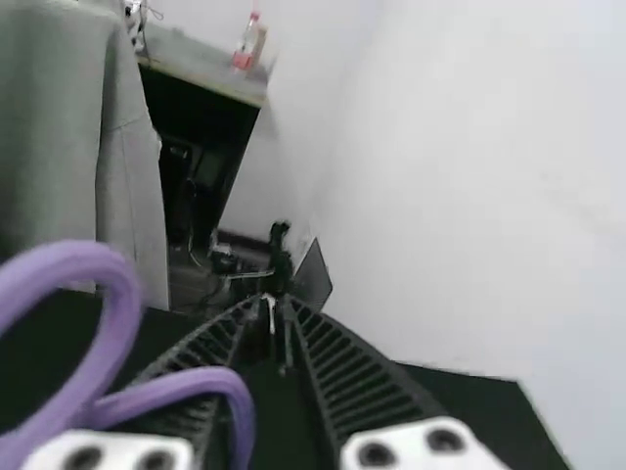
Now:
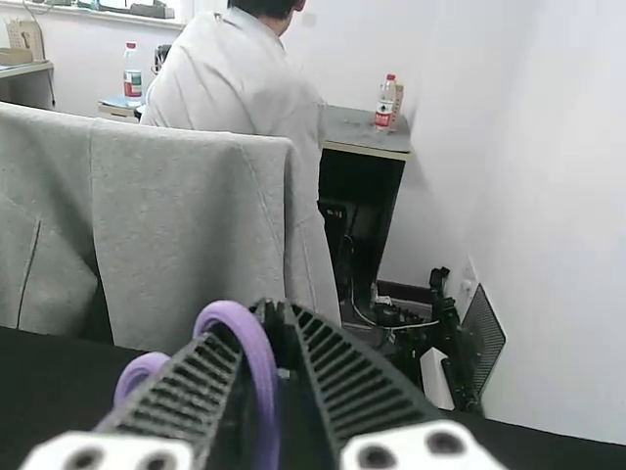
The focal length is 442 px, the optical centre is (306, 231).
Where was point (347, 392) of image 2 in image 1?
on the gripper
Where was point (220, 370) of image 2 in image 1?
on the gripper
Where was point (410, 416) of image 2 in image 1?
on the gripper
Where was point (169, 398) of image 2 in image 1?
on the gripper
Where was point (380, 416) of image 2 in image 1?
on the gripper
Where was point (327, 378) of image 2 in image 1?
on the gripper
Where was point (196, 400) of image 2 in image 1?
on the gripper
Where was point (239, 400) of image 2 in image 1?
on the gripper
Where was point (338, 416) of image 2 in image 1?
on the gripper
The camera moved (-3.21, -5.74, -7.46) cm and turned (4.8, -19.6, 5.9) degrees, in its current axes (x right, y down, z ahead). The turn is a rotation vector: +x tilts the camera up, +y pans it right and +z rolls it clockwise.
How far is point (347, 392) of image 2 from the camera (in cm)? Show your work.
In image 1: it moves with the camera, so can't triangulate
Depth ≈ 9.1 cm
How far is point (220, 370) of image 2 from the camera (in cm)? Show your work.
In image 1: it moves with the camera, so can't triangulate
Depth ≈ 9.8 cm
